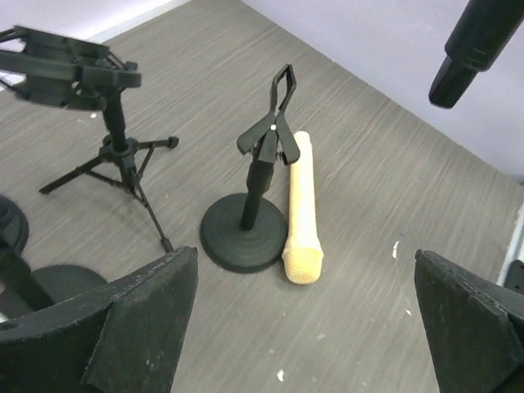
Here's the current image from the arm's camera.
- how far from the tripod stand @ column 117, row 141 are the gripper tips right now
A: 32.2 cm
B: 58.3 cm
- A
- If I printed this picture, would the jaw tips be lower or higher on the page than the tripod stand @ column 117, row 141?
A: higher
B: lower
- B
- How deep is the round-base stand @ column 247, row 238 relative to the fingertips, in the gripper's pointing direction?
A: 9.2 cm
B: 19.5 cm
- B
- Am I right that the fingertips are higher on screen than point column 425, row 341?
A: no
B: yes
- B
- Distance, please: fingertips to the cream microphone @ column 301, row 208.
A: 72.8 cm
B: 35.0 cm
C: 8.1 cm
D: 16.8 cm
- B
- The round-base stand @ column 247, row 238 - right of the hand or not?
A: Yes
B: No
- B
